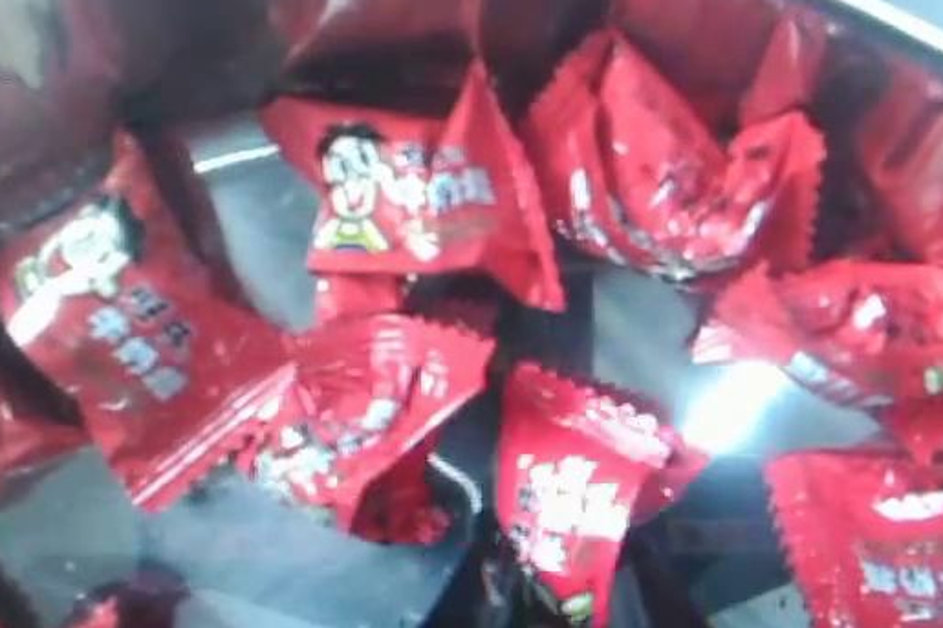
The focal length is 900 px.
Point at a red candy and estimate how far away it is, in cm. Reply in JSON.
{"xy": [108, 304], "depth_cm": 10.3}
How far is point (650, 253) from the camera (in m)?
0.10
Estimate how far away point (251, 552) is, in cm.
12.2
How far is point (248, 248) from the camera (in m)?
0.11
